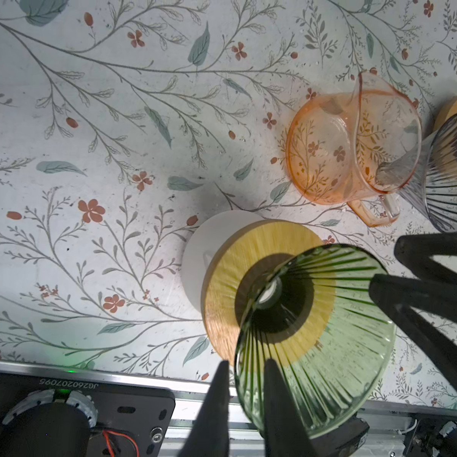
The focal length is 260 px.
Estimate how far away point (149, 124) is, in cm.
21.7
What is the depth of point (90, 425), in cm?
21.4
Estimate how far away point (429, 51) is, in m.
0.318
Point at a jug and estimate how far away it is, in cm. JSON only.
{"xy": [353, 135], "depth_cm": 18.8}
